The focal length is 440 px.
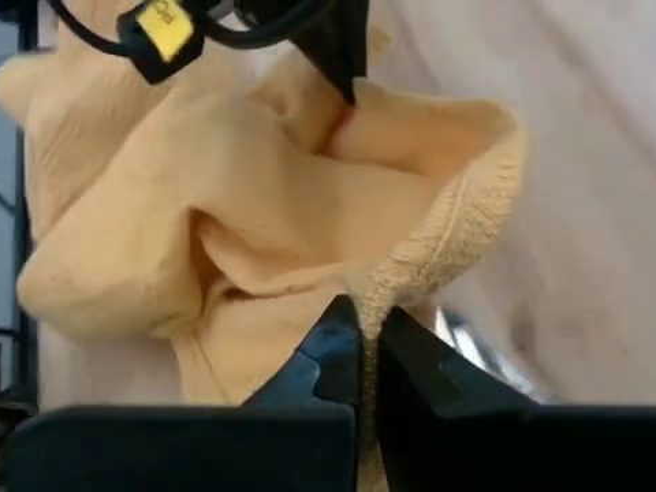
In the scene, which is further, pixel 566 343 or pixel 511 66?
pixel 511 66

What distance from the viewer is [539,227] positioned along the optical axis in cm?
27.4

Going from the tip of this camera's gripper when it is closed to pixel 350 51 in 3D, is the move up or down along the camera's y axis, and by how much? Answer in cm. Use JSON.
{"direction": "up", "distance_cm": 12.2}

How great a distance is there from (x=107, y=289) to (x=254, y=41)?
5.61 inches

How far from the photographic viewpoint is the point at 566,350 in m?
0.242

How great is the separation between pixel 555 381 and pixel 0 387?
308 mm

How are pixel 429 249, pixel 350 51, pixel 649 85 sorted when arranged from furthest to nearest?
pixel 649 85
pixel 350 51
pixel 429 249

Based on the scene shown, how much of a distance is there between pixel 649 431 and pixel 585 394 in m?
0.234

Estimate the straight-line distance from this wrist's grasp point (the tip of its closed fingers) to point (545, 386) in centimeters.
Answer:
17.5

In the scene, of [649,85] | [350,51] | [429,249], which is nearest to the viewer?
[429,249]

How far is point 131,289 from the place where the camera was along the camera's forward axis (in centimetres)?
22.4

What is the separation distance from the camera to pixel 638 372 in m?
0.233

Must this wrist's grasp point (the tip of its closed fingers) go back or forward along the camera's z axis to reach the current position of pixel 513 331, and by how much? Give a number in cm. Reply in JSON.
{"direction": "forward", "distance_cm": 14.0}

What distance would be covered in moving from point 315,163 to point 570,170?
0.543 ft

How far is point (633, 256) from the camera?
0.849 ft

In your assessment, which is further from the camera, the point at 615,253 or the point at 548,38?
the point at 548,38

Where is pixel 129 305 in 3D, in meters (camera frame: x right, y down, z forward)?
(-0.104, 0.031, 0.228)

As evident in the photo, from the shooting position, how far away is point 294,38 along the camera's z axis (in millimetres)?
215

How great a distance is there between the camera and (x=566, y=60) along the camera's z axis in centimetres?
32.4

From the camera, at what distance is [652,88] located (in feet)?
1.004

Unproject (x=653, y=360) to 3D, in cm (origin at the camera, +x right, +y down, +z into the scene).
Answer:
(17.1, 6.0, 23.5)

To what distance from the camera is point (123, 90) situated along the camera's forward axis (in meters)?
0.278

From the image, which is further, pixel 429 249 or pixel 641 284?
pixel 641 284

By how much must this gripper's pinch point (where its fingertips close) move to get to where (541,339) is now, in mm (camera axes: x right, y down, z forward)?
(110, 33, 136)

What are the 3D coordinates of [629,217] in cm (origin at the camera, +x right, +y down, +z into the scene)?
(18.2, -1.7, 26.9)

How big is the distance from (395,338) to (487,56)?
0.320 meters

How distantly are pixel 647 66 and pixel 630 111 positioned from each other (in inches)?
1.73
